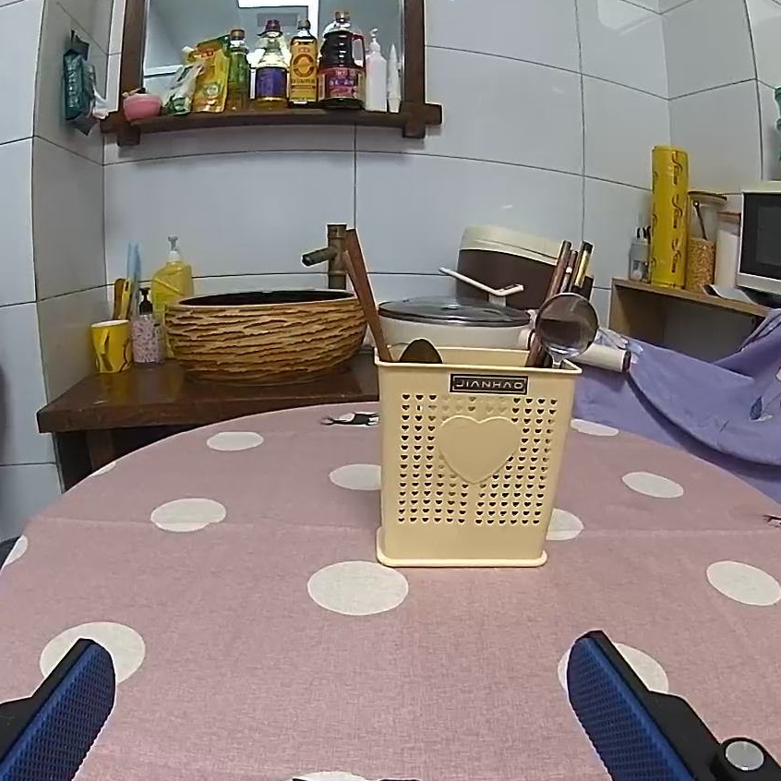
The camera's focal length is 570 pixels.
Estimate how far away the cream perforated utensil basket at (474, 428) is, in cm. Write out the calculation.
True span ≈ 13.1 cm
Edges: (381, 457), (561, 457)
Apparent span = 561 - 381 = 180 px
Distance from the camera = focal length · true span / apparent span = 570 · 13.1 / 180 = 41.5 cm
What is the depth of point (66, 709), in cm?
8.5
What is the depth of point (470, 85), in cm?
112.2
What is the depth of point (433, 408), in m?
0.377
